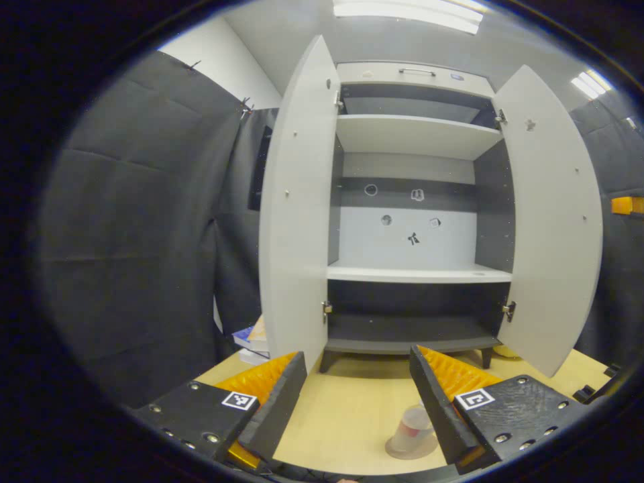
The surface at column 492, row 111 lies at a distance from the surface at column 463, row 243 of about 56.3 cm.
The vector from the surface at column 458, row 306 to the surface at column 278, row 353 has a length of 66.2 cm.
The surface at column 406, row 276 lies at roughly 43.4 cm from the camera.
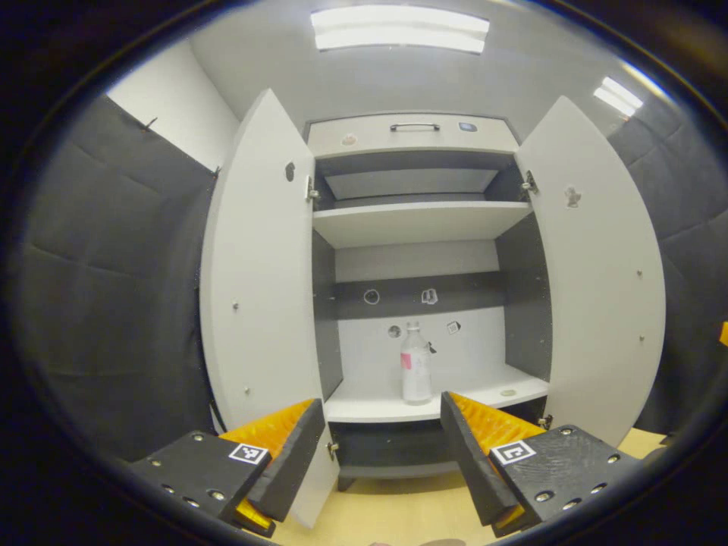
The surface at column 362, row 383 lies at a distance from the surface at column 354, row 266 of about 39.0 cm.
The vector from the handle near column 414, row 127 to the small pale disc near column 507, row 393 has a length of 74.3 cm.
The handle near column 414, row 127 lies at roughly 49.8 cm from the camera.
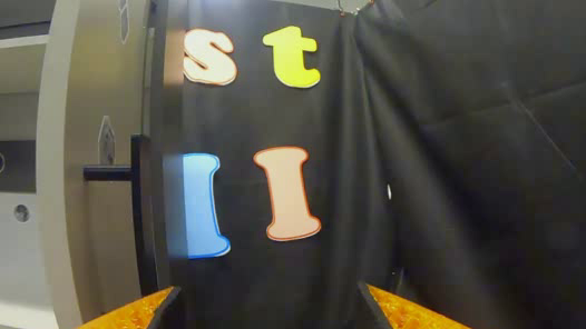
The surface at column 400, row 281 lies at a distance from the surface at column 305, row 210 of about 38.6 cm.
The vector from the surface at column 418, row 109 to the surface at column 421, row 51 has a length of 18.3 cm.
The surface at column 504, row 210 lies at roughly 66.7 cm from the camera.
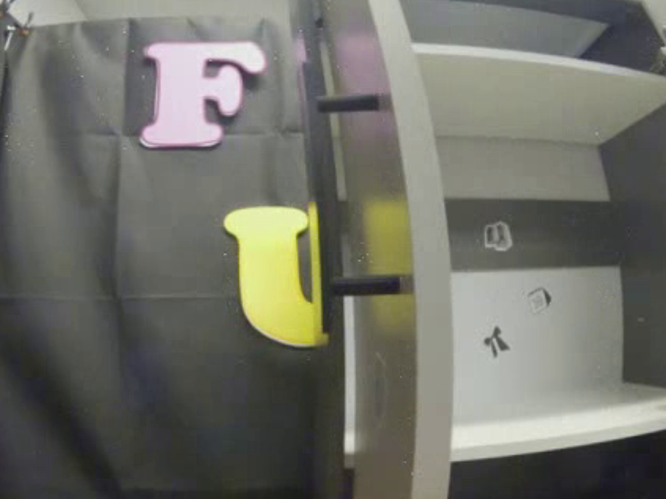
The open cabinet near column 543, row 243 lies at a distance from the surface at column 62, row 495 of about 100.1 cm.
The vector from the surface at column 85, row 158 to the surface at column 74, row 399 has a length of 54.2 cm.
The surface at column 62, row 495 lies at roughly 74.3 cm from the camera.
